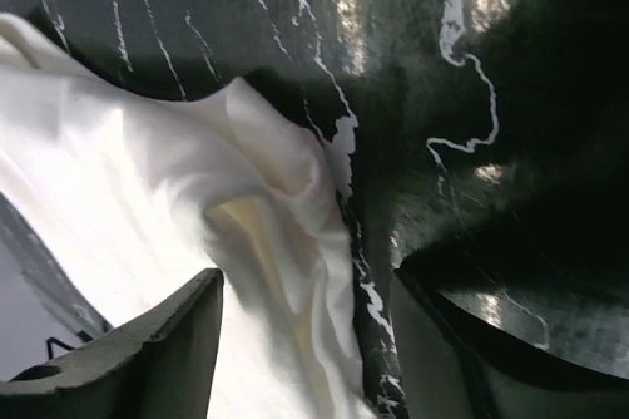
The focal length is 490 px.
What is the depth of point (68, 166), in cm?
20.1
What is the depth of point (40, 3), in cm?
20.5
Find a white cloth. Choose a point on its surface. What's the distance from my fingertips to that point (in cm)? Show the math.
Where the fingertips would meet: pixel (306, 277), depth ≈ 14.9 cm
White cloth: pixel (144, 192), depth ≈ 16.3 cm
Ahead = object depth - fingertip depth = 16.3 - 14.9 = 1.4 cm
Right of the fingertips ≈ -5.4 cm
Down from the fingertips ≈ -2.6 cm
Straight-line distance = √(ahead² + right² + down²) = √(1.4² + (-5.4)² + (-2.6)²) = 6.2 cm
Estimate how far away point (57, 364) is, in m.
0.08
